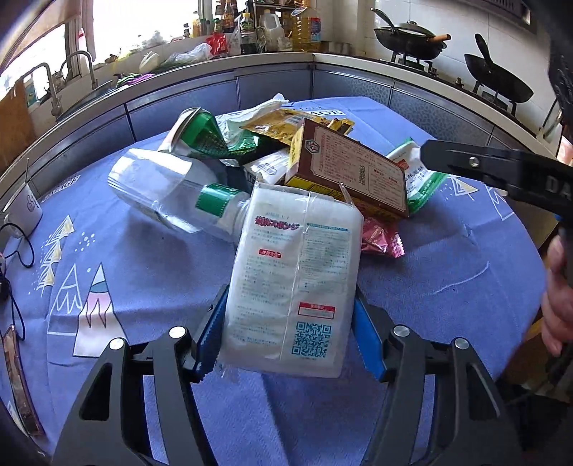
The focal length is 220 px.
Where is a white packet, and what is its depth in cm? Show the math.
Position in the image: (295, 271)
Opposite edges: (233, 272), (354, 293)
Apparent size = √((354 - 233)² + (293 - 272)²) = 123 px
Real size ≈ 5.9 cm
Distance = focal length × real size / apparent size = 220 × 5.9 / 123 = 10.6 cm
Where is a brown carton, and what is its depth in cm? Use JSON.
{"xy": [325, 159], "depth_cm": 16.2}
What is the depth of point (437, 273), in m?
0.17
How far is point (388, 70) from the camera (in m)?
0.53
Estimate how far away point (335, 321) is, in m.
0.10
